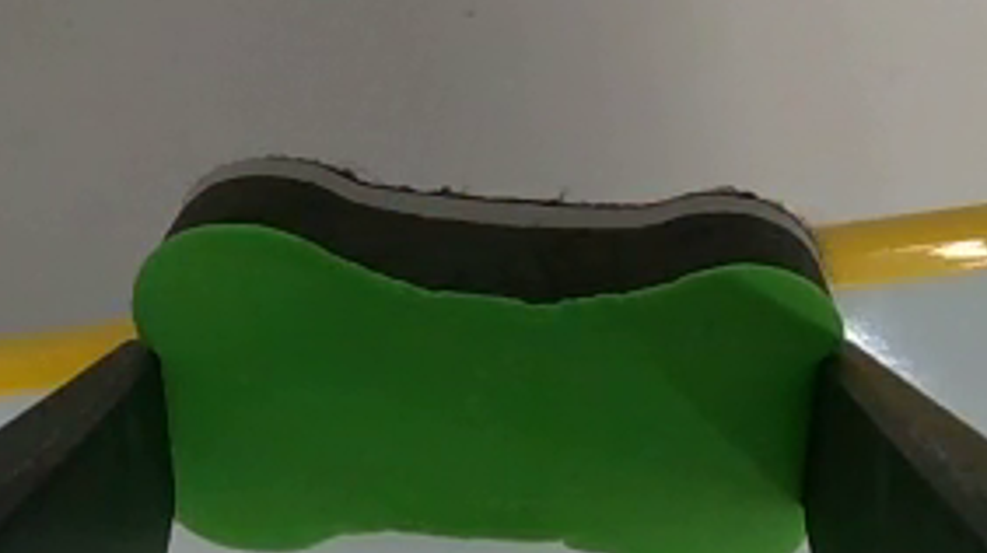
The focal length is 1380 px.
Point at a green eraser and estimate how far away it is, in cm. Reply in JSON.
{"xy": [383, 358], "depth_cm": 13.2}
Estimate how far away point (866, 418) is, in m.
0.123
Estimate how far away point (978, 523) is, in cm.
9.6
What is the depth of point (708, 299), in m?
0.130
